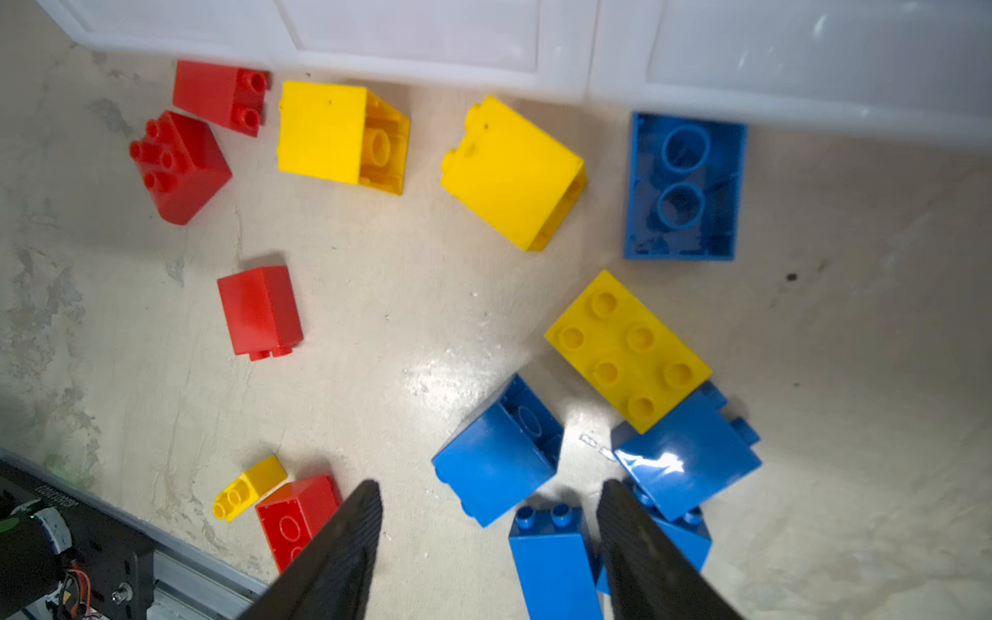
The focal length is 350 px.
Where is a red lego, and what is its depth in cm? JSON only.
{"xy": [177, 156], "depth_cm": 17.1}
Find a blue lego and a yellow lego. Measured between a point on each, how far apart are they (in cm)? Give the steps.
Blue lego: pixel (687, 156), depth: about 11.5 cm
Yellow lego: pixel (511, 173), depth: about 11.5 cm
Difference across the image: about 5.8 cm
Depth difference = 11.5 - 11.5 = 0.0 cm
Total distance = sqrt(difference across the image^2 + depth difference^2) = sqrt(5.8^2 + 0.0^2) = 5.8 cm
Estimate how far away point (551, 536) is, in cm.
14.6
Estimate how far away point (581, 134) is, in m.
0.137
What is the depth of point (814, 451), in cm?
12.8
